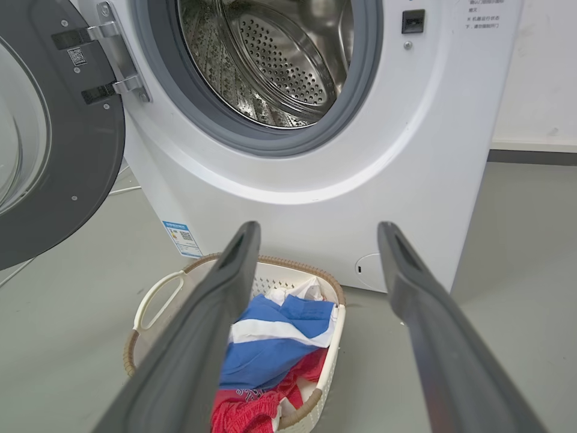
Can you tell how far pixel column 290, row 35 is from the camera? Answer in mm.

~690 mm

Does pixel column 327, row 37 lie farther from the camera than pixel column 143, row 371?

Yes

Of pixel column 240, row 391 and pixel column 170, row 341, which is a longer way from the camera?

Pixel column 240, row 391

